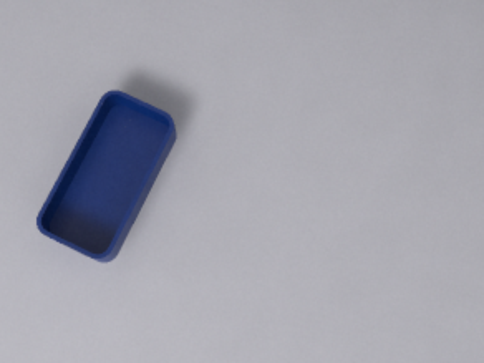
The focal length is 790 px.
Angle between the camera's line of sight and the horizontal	79°
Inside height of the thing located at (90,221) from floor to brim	0.018 metres
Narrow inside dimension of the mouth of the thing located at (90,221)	0.033 metres
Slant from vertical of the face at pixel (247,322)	90°
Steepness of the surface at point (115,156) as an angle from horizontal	0°
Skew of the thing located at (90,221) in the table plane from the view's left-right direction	65°
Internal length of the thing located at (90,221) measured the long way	0.070 metres
